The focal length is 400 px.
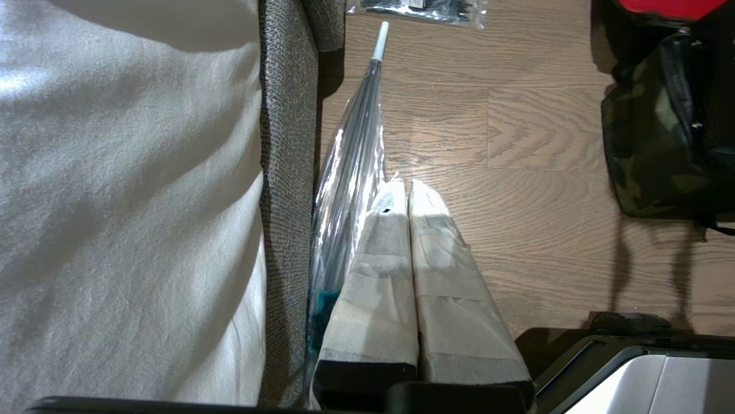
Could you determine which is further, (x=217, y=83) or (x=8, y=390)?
(x=217, y=83)

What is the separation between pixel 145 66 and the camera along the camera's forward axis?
15.9 cm

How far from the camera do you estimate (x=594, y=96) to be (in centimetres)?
64.1

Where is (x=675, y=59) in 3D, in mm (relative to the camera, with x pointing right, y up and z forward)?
(390, 188, 503)

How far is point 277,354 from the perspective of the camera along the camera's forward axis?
0.353m

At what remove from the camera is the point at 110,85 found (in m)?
0.140

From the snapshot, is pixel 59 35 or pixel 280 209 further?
pixel 280 209

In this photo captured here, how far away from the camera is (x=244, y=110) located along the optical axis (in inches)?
10.15

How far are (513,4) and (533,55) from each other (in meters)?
0.093

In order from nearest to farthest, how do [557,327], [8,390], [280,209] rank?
[8,390], [280,209], [557,327]

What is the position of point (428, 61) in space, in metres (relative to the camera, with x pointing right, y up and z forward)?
(0.098, 0.238, 0.652)

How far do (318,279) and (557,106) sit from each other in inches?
18.36

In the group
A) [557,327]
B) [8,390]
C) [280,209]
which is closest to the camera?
[8,390]

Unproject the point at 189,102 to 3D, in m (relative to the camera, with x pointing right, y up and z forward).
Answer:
(-0.087, 0.051, 0.192)

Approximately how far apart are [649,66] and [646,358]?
0.399m

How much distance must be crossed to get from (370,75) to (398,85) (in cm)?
4.9

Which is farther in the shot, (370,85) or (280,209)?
(370,85)

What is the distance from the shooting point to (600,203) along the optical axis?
24.48 inches

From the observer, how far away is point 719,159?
19.08 inches

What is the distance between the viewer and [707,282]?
0.603 meters

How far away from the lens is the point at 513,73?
2.123ft

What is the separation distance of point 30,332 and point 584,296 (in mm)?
664

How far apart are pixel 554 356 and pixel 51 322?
25.45 inches
